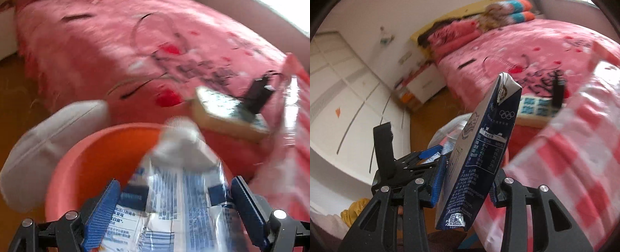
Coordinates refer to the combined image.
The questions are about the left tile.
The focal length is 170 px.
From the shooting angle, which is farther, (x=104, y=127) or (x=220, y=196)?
(x=104, y=127)

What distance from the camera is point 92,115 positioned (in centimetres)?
28.4

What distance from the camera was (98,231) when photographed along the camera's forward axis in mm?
70

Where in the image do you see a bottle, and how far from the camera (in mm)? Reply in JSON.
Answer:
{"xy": [175, 204], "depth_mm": 90}

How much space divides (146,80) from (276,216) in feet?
1.038

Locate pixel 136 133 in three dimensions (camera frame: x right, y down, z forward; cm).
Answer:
(-2.5, 1.0, 22.1)

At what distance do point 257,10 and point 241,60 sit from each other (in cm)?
221.3

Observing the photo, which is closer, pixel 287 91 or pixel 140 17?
pixel 287 91

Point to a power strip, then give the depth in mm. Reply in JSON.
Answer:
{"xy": [229, 114], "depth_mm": 276}

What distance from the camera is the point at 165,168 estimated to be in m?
0.106

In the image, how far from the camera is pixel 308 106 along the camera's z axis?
28.2 cm

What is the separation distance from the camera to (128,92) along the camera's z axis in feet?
1.083

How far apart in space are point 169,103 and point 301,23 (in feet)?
9.183

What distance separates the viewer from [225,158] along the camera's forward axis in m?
0.261

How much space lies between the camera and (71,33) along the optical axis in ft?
1.463

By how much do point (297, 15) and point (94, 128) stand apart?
2940 millimetres

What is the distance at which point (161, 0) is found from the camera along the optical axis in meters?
1.021

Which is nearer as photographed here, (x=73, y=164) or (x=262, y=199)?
(x=262, y=199)

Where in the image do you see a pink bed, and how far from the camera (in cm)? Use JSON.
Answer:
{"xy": [111, 44], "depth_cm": 41.5}

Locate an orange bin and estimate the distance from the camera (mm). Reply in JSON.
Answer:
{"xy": [80, 164], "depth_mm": 177}

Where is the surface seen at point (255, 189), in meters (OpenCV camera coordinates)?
(0.120, 0.076, 0.170)
